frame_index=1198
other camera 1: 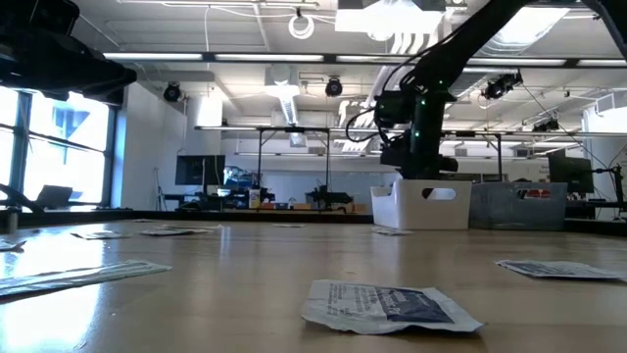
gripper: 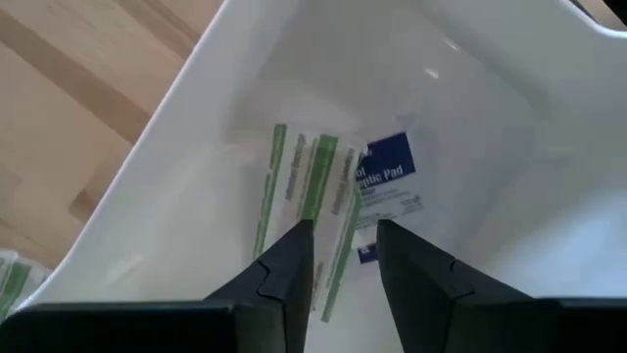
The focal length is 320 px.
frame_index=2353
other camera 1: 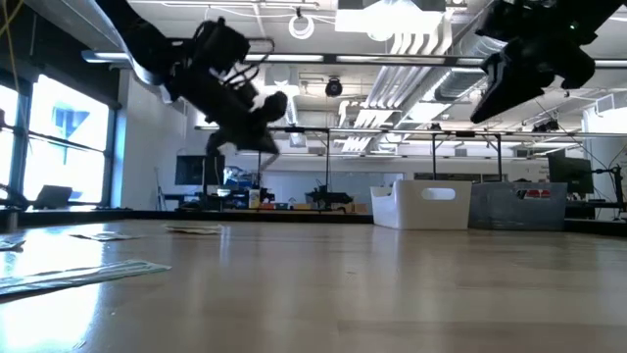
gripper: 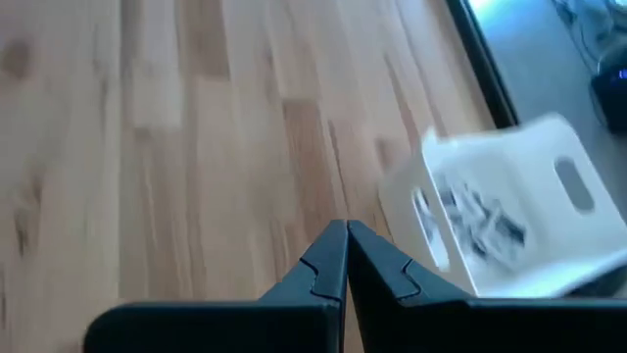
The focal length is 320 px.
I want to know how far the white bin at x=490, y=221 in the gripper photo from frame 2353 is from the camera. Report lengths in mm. 317 millimeters
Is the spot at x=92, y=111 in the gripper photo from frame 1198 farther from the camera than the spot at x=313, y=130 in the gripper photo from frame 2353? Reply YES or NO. NO
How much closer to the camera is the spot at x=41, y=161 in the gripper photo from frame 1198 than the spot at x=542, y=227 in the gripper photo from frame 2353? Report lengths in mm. 195 millimeters
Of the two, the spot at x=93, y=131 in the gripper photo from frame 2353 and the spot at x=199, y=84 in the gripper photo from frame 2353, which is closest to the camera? the spot at x=93, y=131 in the gripper photo from frame 2353
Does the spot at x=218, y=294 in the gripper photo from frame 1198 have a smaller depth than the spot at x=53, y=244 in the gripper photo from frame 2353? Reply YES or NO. YES
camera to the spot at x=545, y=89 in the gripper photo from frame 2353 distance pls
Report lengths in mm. 2045 millimeters
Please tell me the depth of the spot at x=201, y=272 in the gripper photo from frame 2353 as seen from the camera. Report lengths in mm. 227 millimeters
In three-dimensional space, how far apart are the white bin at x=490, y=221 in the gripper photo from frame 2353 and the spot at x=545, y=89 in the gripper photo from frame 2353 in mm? 2245 millimeters
